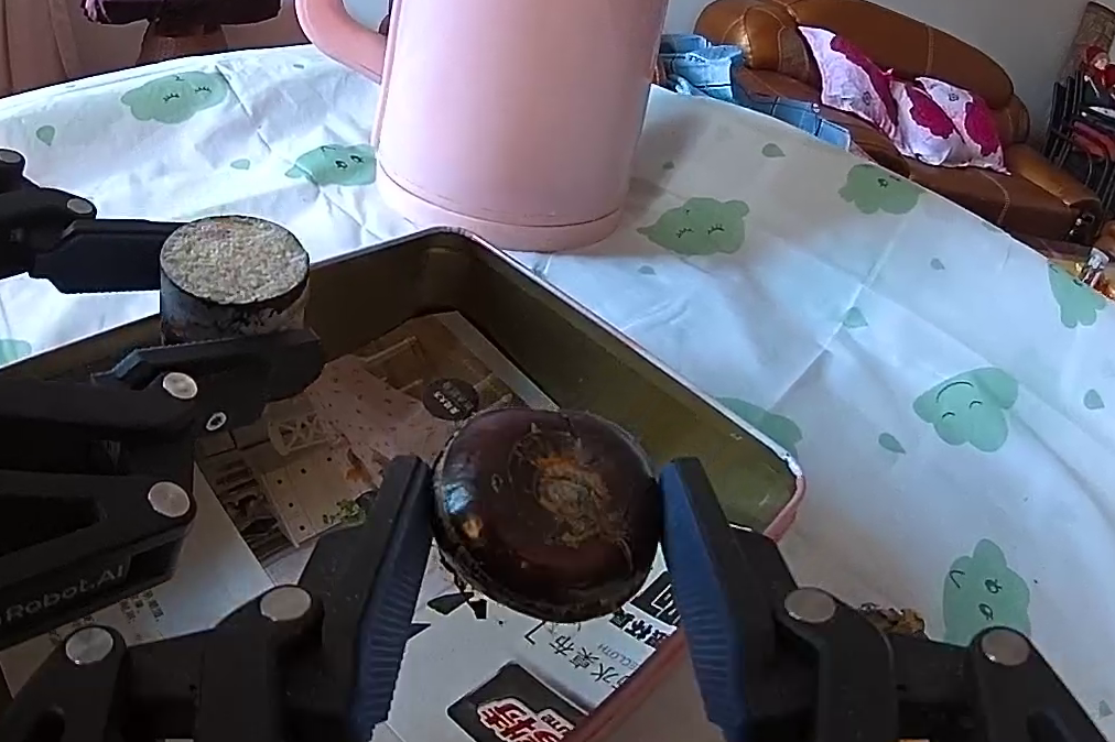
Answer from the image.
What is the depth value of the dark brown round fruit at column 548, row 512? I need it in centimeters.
10.6 centimeters
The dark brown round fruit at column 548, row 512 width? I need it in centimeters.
3.8 centimeters
